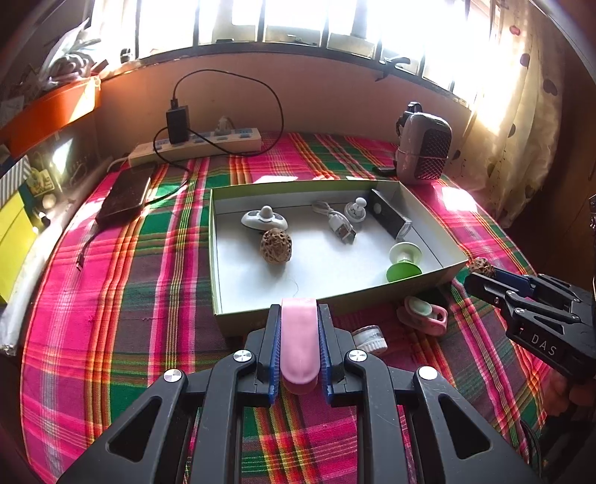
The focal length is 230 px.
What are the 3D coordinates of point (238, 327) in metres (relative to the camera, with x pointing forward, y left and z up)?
(0.144, 0.039, -0.049)

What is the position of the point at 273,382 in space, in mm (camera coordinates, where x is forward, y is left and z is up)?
(69, 8, -44)

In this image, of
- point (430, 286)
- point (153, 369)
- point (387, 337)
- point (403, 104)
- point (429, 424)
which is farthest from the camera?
point (403, 104)

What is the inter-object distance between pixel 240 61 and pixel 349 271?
0.466 metres

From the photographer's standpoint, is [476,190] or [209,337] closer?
[209,337]

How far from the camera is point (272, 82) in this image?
39.4 centimetres

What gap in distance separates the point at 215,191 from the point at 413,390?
233mm

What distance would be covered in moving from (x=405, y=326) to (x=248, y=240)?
0.167 m

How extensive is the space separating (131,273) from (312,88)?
497 millimetres

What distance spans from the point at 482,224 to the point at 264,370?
44.7 centimetres

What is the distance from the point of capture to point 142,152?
0.321 metres

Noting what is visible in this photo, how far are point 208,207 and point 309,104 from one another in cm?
37.1

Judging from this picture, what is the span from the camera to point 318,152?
41.1cm

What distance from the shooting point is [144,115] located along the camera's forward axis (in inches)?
14.00

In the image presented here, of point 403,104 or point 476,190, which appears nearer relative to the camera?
point 403,104

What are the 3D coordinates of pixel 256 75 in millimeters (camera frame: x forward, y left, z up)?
(373, 87, 377)

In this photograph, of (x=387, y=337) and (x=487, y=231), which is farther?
(x=487, y=231)

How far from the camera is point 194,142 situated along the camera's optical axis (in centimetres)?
34.6

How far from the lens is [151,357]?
132 mm

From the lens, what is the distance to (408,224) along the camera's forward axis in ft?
0.766

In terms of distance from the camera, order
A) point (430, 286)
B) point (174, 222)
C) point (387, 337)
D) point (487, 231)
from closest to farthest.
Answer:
point (387, 337), point (430, 286), point (174, 222), point (487, 231)

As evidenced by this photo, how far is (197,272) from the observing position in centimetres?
19.2

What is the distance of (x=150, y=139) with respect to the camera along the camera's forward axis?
400mm
